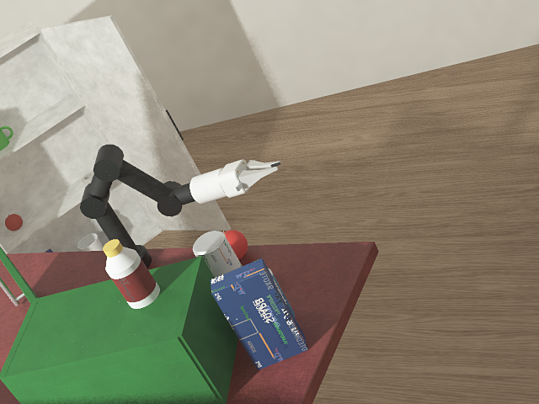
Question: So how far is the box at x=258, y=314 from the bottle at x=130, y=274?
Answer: Around 0.22 metres, point to point.

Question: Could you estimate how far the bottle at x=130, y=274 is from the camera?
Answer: Its depth is about 1.54 metres.

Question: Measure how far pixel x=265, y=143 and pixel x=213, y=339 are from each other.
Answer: About 2.49 metres.

